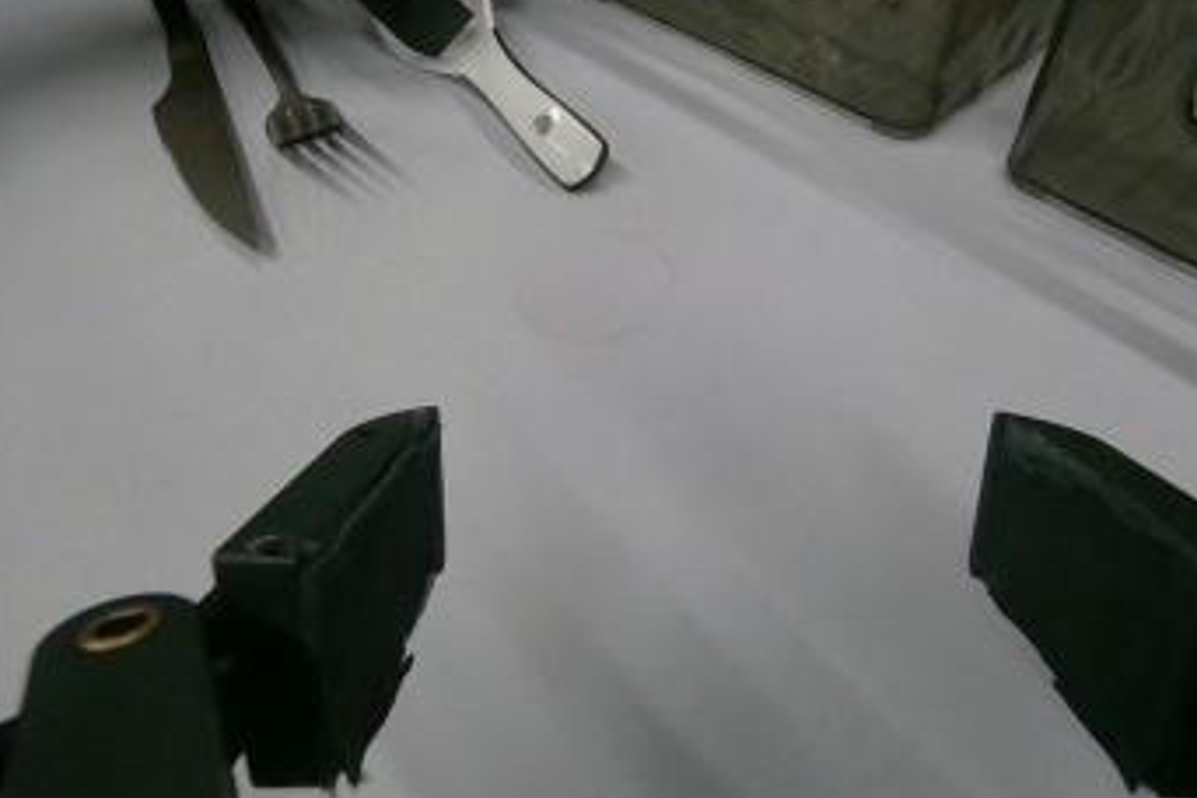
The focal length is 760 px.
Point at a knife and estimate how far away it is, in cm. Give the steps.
Position in the image: (194, 120)
Edge pixels: (160, 124), (223, 103)
Apparent span = √((223 − 160)² + (124 − 103)²) = 66 px
True span ≈ 2.2 cm
Distance from the camera = focal length × true span ÷ apparent span = 760 × 2.2 ÷ 66 = 25.3 cm
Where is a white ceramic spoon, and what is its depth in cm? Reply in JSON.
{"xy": [565, 141], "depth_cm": 21.7}
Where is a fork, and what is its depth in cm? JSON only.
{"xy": [306, 120], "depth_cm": 24.2}
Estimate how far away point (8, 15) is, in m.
0.314
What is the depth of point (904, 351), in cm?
16.8
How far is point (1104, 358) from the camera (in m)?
0.162
